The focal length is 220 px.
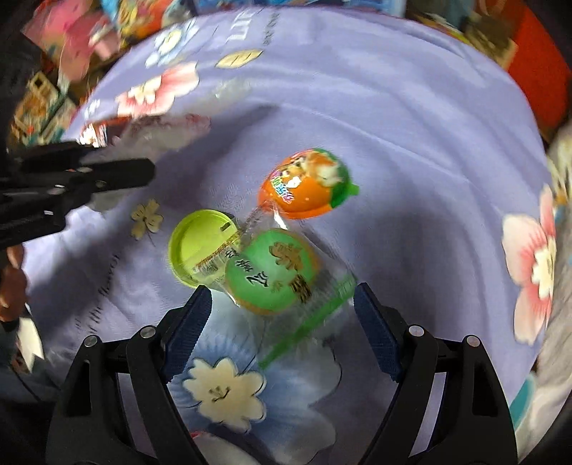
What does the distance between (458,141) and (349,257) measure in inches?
6.52

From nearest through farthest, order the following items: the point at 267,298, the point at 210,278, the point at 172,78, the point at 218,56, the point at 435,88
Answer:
the point at 267,298 < the point at 210,278 < the point at 435,88 < the point at 172,78 < the point at 218,56

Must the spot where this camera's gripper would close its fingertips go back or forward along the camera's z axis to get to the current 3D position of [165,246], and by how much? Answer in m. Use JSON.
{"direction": "forward", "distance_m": 0.028}

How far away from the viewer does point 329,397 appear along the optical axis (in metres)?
0.111

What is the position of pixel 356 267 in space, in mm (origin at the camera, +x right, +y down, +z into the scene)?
(48, 24, 138)

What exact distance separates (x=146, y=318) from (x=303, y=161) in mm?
168

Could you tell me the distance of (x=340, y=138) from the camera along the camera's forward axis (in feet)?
0.556

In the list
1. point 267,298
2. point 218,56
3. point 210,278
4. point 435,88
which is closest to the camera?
point 267,298

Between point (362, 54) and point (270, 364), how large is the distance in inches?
12.85

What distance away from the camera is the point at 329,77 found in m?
0.187

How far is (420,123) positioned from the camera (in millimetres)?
163

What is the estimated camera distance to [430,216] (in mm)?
140

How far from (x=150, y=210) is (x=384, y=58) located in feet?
1.003

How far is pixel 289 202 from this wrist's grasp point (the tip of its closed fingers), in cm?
5.7

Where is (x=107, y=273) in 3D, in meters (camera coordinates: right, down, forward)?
(-0.164, 0.041, 0.154)

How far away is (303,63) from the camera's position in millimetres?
193

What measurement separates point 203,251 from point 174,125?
9.0cm

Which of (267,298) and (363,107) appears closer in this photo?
(267,298)

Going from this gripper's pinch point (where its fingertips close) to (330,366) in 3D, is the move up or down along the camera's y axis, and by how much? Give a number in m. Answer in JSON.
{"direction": "down", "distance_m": 0.050}

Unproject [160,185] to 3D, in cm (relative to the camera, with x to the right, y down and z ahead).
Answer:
(-11.2, -4.1, 17.7)

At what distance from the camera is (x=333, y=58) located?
196 millimetres

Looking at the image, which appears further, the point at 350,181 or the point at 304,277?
the point at 350,181

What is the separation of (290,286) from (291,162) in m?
0.083

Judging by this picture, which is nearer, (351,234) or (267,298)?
(267,298)

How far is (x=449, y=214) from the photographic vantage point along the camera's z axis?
13.8 cm

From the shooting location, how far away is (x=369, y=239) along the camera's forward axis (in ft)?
0.466

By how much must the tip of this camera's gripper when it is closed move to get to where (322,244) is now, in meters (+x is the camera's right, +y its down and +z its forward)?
(0.026, -0.027, 0.016)
